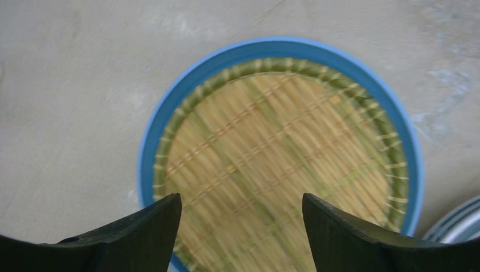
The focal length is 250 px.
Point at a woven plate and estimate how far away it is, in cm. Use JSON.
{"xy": [279, 132], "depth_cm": 18.4}
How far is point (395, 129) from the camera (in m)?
0.168
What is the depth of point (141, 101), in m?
0.209
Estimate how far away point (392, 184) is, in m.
0.169
